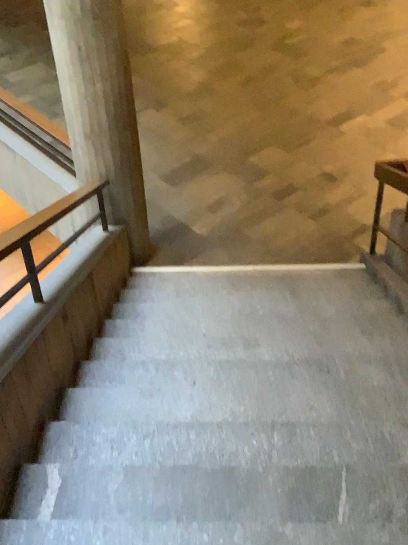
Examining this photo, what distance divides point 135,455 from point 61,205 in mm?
1401

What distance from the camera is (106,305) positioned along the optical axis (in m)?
4.55

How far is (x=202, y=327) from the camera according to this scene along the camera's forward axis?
420 cm

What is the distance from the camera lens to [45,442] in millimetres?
2822

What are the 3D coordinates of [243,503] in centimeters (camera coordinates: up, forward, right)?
(-80, 239, 14)

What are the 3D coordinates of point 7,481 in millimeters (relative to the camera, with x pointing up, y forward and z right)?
(-764, 2505, -722)

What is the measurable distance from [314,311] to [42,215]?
196 cm

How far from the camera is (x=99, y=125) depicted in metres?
4.86

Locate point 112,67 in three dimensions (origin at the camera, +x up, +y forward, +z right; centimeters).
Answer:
(143, 469, -64)

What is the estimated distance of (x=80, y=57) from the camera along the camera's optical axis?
4.66 meters

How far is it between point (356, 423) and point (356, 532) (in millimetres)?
745

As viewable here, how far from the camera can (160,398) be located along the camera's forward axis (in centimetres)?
322

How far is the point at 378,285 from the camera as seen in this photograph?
492cm

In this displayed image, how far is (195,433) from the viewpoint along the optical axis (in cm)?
288

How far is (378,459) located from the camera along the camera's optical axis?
2.66 meters
